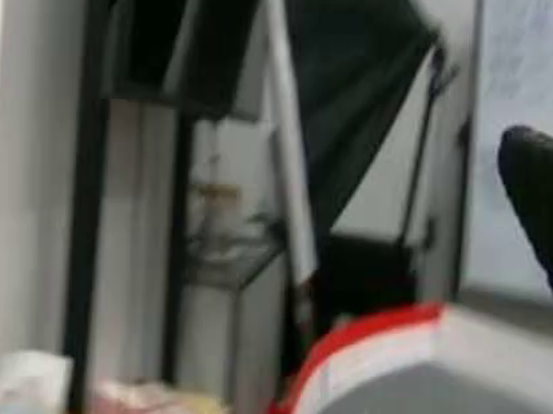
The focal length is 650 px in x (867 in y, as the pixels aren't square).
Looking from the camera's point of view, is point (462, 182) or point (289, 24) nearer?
point (289, 24)

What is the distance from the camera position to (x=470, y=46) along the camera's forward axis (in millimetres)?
2581

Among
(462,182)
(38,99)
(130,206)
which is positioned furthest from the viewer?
(462,182)

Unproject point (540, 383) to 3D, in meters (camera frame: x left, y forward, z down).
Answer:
(-0.159, 0.436, 0.079)

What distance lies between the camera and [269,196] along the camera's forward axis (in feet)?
8.987

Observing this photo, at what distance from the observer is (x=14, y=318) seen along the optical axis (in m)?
0.932

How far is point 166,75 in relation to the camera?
972 millimetres

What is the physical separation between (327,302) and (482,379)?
7.609ft

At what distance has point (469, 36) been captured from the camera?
258.1cm

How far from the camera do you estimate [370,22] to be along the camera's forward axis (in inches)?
53.79

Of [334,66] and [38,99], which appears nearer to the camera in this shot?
[38,99]

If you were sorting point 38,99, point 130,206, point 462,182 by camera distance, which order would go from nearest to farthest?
1. point 38,99
2. point 130,206
3. point 462,182

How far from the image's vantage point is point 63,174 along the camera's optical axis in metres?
1.038

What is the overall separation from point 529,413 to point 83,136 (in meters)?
0.691

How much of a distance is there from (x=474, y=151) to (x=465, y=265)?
307mm

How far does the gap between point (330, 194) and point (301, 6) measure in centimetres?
28.6

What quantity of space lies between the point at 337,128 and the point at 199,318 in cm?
75.1

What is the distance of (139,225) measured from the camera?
128.6 centimetres

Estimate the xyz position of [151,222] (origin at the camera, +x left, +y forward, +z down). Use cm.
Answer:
(26.6, 136.0, 2.4)

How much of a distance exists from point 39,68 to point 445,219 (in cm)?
197.8

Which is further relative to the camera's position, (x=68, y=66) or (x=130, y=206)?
(x=130, y=206)

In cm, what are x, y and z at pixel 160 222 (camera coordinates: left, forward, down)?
(25.6, 141.6, 2.5)

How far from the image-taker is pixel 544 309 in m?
2.464
